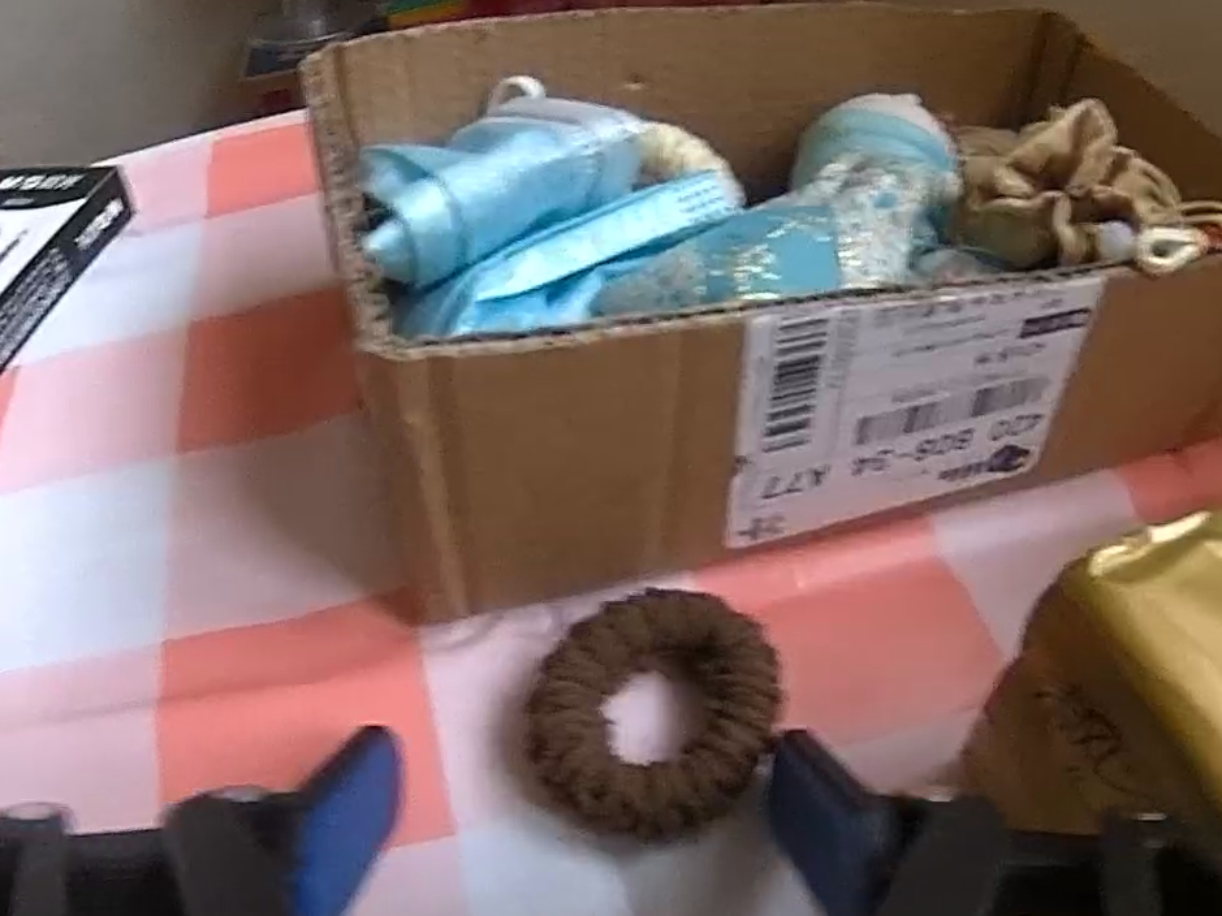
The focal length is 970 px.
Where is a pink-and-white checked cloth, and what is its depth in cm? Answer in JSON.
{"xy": [132, 597], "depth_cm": 19.5}
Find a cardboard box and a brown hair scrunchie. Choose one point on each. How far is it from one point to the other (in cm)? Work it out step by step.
Cardboard box: pixel (551, 462), depth ~ 15.6 cm
Brown hair scrunchie: pixel (681, 633), depth ~ 16.8 cm
Gap in the image plane ~ 3.6 cm
Depth gap = 16.8 - 15.6 = 1.2 cm
Straight-line distance = sqrt(gap in the image plane**2 + depth gap**2) = sqrt(3.6**2 + 1.2**2) = 3.8 cm
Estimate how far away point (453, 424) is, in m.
0.144
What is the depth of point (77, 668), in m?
0.182
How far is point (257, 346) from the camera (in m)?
0.250
